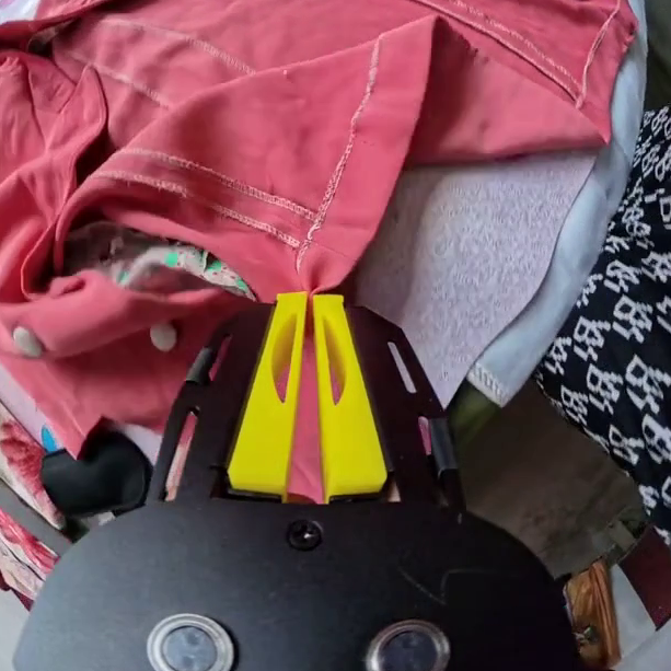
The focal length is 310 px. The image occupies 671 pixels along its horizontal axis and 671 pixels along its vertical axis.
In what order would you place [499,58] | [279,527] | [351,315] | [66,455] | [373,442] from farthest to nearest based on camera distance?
1. [66,455]
2. [499,58]
3. [351,315]
4. [373,442]
5. [279,527]

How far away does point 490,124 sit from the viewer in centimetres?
16.4

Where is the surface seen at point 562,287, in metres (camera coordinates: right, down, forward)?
(0.176, -0.032, 0.201)

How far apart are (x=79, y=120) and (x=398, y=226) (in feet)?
0.97

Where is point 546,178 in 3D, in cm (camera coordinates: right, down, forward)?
(15.7, -10.6, 17.6)

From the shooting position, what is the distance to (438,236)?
0.624ft

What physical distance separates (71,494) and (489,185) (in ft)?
1.55

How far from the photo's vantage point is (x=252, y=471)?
0.215 feet

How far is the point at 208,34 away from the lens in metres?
0.15

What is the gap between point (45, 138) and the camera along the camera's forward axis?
0.17 meters

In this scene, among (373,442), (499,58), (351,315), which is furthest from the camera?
(499,58)

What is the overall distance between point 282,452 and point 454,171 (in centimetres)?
20.0

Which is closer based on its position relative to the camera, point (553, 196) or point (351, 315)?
point (351, 315)

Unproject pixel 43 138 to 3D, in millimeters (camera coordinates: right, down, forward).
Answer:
(-280, -186, 166)

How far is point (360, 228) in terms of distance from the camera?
164mm

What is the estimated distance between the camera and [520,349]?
0.704 feet

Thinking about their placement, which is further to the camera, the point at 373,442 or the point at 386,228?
the point at 386,228

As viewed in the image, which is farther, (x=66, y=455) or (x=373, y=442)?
(x=66, y=455)

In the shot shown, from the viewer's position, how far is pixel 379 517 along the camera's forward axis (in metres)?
0.05

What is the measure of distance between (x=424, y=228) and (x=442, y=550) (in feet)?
0.60

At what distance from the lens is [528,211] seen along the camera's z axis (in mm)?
182

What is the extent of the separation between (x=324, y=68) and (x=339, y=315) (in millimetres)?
161
